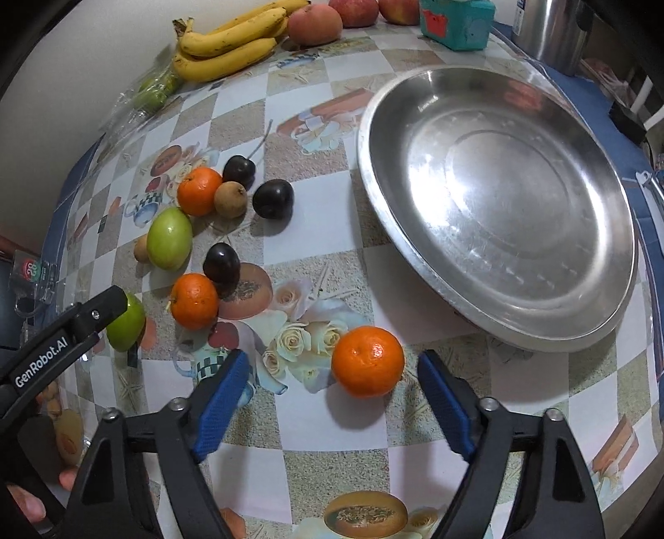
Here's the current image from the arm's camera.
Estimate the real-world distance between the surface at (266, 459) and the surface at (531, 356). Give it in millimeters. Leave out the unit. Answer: 186
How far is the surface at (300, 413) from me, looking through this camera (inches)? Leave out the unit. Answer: 5.6
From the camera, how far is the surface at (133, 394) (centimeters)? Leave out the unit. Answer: 17.2
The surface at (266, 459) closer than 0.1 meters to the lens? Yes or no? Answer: no
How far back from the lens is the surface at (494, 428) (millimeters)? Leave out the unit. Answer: 55
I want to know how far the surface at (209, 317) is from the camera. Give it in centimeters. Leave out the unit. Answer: 15.0
